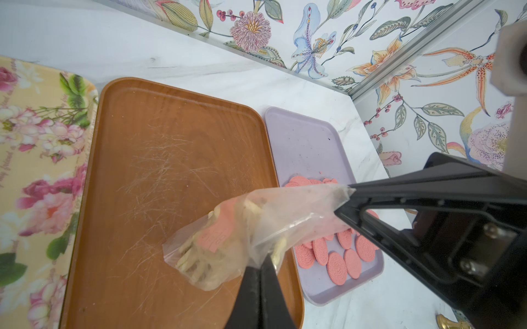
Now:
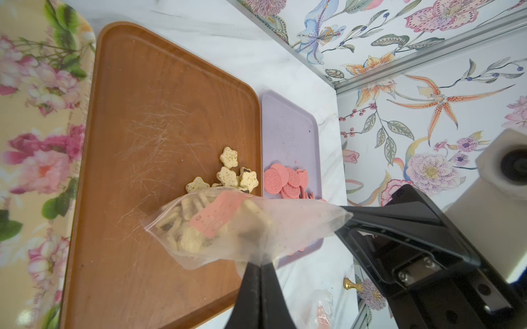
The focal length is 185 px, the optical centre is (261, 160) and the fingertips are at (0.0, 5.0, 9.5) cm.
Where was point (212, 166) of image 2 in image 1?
[220, 188]
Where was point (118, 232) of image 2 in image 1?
[122, 269]
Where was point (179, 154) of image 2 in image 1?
[184, 181]
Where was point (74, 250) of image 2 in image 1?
[72, 290]
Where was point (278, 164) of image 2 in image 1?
[298, 177]
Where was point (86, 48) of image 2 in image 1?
[91, 103]
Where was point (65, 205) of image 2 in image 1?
[66, 241]
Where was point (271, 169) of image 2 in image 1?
[290, 182]
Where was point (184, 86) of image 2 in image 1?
[183, 119]
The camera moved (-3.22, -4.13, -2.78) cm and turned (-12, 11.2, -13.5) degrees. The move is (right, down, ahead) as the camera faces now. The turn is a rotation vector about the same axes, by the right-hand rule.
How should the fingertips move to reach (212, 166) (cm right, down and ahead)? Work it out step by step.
Match in image 1: (220, 188)
Lens distortion: small
Without the rotation = (220, 188) rotated by (12, -11.2, 13.5) degrees = (179, 134)
Parallax in x = 179 - 212 = -33 px
Pixels from centre = 179 - 261 = -82 px
Depth = (focal length * move right - pixels from centre * move ahead) / parallax = (185 * (-3.22) - (-82) * (-2.78)) / (-33) = (-595.7 - 227.96) / (-33) = -823.66 / (-33) = 25.0 cm
Right of the camera = (x - centre x) * depth / focal length = (212 - 261) * 25.0 / 185 = -6.6 cm
Down from the camera = (y - centre y) * depth / focal length = (166 - 160) * 25.0 / 185 = 0.8 cm
From the fingertips = (right, down, depth) - fingertips = (-6.6, 0.8, 25.0) - (0.0, 5.0, 9.5) = (-6.6, -4.2, 15.5) cm
If I closed now, would that point be between the fingertips? no
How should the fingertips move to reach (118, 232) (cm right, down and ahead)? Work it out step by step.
Match in image 1: (122, 269)
Lens distortion: small
Without the rotation = (122, 269) rotated by (12, -11.2, 13.5) degrees = (50, 196)
Parallax in x = 50 - 118 = -68 px
Pixels from centre = 50 - 261 = -211 px
Depth = (focal length * move right - pixels from centre * move ahead) / parallax = (185 * (-3.22) - (-211) * (-2.78)) / (-68) = (-595.7 - 586.58) / (-68) = -1182.28 / (-68) = 17.4 cm
Right of the camera ~ -13.5 cm
Down from the camera ~ 6.4 cm
From the fingertips = (right, down, depth) - fingertips = (-13.5, 6.4, 17.4) - (0.0, 5.0, 9.5) = (-13.5, 1.4, 7.9) cm
If I closed now, would that point be between the fingertips? no
